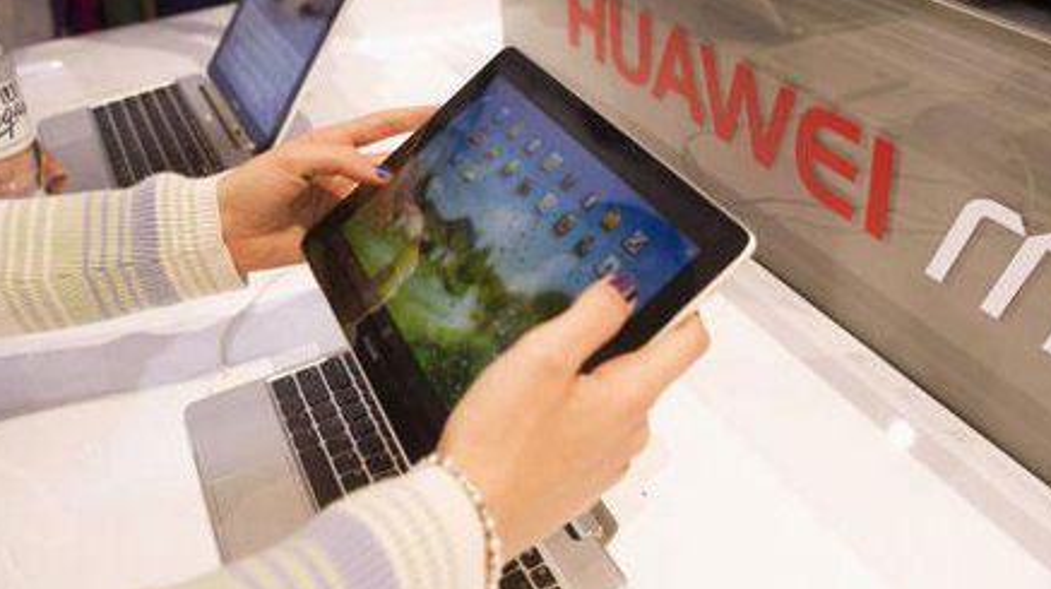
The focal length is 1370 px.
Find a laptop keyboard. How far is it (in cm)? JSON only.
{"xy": [155, 138], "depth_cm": 118.0}
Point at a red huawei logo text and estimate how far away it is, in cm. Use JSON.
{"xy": [741, 104], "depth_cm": 94.4}
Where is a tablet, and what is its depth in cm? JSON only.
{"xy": [508, 236], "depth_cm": 77.4}
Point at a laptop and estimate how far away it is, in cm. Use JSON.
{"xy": [217, 94], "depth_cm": 126.1}
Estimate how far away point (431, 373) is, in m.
0.767
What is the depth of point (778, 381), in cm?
87.3
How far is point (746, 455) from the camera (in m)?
0.821
